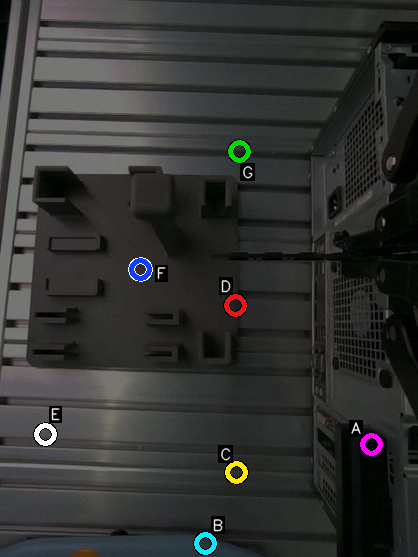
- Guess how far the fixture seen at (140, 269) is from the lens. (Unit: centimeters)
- By my estimate, the fixture seen at (140, 269) is 36.4 cm from the camera.
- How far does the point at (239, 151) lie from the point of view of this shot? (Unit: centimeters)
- In this image, the depth of the point at (239, 151) is roughly 38.7 cm.
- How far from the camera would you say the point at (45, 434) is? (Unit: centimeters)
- From the viewpoint of this photo, the point at (45, 434) is 34.6 cm away.
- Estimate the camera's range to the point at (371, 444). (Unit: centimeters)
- The distance between the camera and the point at (371, 444) comes out to 20.3 cm.
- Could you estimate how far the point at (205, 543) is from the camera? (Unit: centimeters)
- From the viewpoint of this photo, the point at (205, 543) is 30.7 cm away.
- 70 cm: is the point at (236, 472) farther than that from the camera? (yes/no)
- no
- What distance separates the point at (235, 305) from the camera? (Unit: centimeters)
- The distance from the camera to the point at (235, 305) is 36.1 cm.
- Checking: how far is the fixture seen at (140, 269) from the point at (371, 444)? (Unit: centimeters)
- distance from the fixture seen at (140, 269) to the point at (371, 444) is roughly 25.8 cm
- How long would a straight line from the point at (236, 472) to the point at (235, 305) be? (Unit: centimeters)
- The distance separating the point at (236, 472) and the point at (235, 305) is roughly 16.7 cm.
